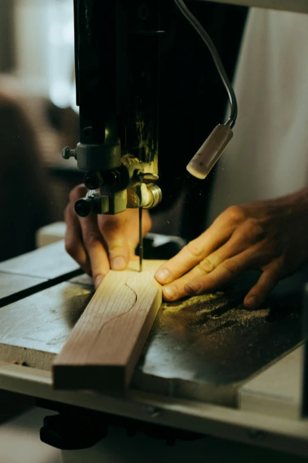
What is the true length of the black knob at pixel [71, 432], not its size in pixels (meters)?
0.070 meters.
What's the straight distance from the black knob at pixel [71, 432] over to the wooden plank at pixel [110, 332] (meters)?
0.116 meters.
How wide does the wooden plank measure (meters)?
0.068 meters.
